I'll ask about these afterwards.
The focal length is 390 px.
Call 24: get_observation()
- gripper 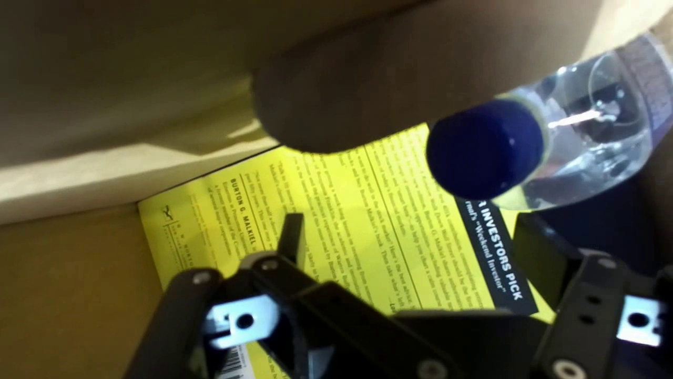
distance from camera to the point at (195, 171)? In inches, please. Estimated at 7 inches.
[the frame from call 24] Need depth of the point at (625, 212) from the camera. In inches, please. Maybe 9 inches.
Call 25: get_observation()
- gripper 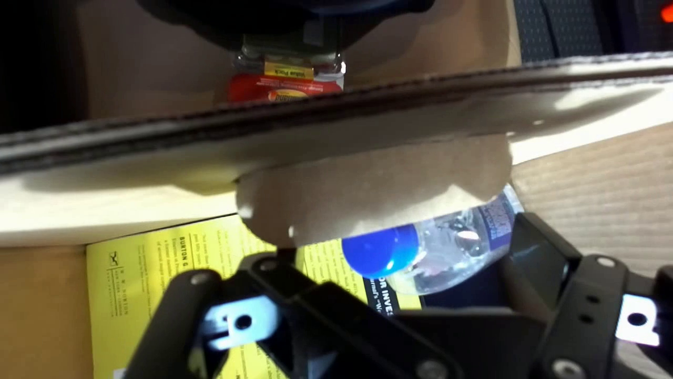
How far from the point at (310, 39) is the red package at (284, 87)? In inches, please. Roughly 2 inches.
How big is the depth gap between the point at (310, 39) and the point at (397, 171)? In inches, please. Around 8 inches deeper.
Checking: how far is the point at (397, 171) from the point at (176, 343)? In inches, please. Around 3 inches, point to point.
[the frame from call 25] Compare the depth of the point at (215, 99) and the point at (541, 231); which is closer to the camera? The point at (541, 231), it seems.
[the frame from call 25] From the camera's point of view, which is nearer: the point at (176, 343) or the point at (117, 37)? Should be the point at (176, 343).
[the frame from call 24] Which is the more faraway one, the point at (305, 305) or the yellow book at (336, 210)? My answer is the yellow book at (336, 210).
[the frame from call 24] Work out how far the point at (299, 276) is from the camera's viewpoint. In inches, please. Close to 4 inches.
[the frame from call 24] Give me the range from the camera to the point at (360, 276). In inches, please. Looks like 8 inches.
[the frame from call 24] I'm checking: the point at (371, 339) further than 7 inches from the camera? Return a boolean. False
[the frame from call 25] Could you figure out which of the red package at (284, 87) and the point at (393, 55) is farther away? Farther: the point at (393, 55)
